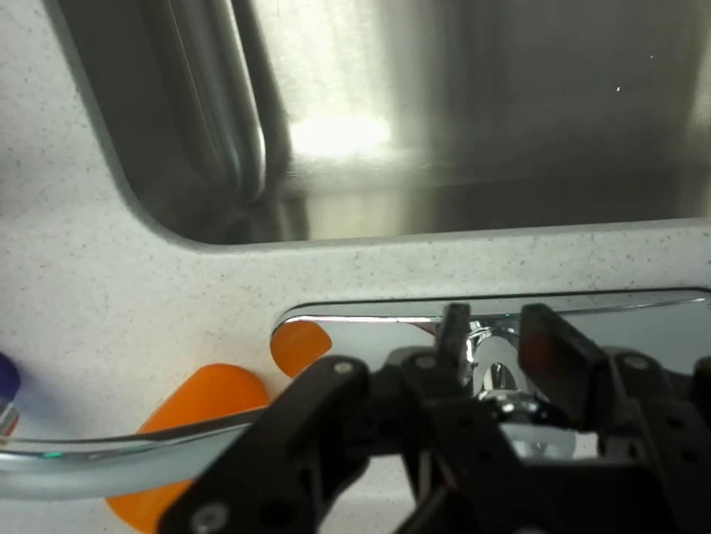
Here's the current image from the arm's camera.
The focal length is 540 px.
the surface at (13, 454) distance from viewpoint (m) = 0.184
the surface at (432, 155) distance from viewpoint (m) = 0.405
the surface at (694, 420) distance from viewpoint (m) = 0.091
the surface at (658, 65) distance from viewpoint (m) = 0.352
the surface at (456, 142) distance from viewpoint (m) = 0.399
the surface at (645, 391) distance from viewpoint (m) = 0.109
